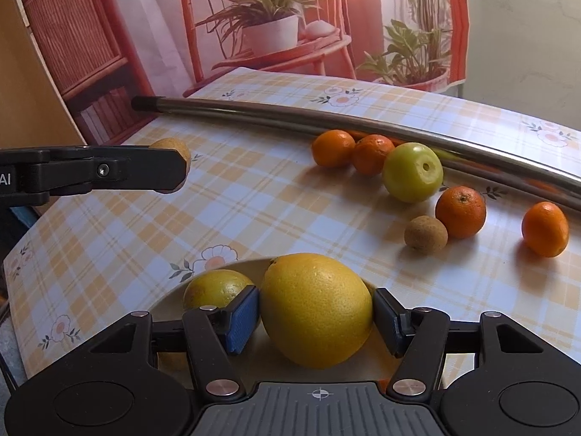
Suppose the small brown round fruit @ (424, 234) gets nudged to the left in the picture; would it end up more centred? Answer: Yes
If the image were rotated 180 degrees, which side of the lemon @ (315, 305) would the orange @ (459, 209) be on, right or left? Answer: Left
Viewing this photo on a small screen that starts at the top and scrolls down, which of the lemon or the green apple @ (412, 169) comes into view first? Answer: The green apple
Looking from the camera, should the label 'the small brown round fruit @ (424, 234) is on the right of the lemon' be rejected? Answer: No
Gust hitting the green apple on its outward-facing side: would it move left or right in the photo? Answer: Left
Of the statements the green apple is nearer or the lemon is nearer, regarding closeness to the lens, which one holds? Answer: The lemon is nearer
